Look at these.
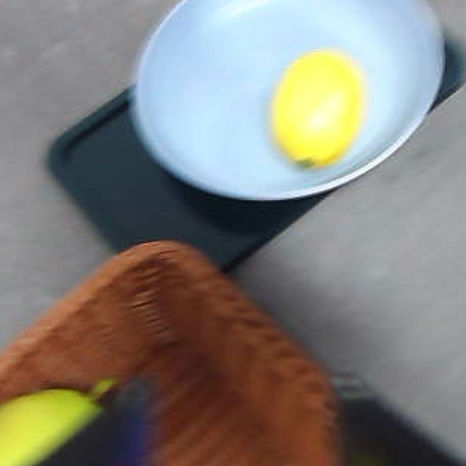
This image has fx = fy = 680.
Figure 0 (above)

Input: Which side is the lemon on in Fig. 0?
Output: right
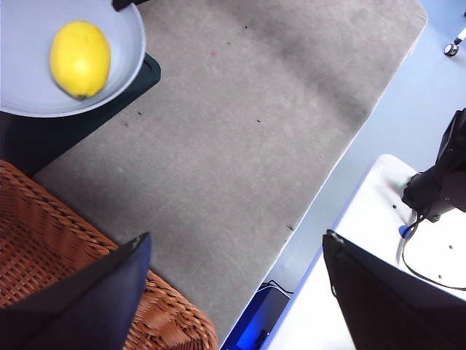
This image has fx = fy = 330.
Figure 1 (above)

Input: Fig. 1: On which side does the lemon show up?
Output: left
